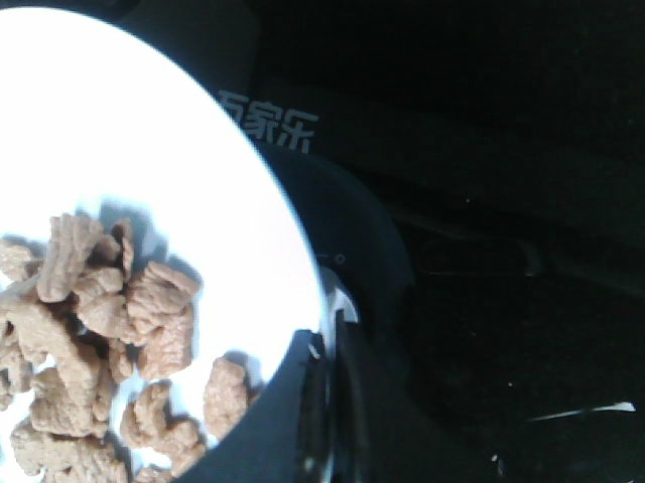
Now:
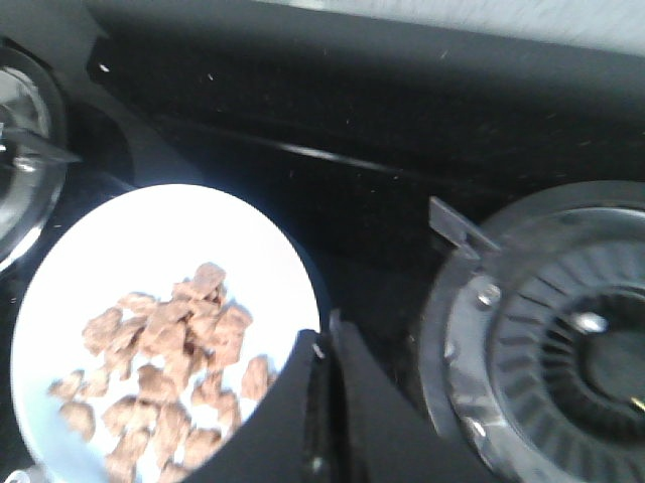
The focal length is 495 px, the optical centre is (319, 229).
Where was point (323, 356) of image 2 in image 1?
on the gripper
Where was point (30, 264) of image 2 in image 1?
out of view
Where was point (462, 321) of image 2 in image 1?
out of view
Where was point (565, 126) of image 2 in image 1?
out of view
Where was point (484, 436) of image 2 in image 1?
out of view
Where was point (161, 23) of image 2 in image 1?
out of view
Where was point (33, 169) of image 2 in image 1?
out of view
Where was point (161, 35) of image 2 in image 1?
out of view
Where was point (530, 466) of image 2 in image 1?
out of view
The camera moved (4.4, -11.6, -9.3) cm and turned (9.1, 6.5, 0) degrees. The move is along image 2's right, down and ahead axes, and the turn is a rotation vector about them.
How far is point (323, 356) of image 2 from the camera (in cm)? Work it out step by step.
In image 1: it moves with the camera, so can't triangulate
Estimated depth ≈ 9.7 cm
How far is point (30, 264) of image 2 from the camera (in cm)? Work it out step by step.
In image 1: out of view, so can't triangulate
Estimated depth ≈ 33.4 cm
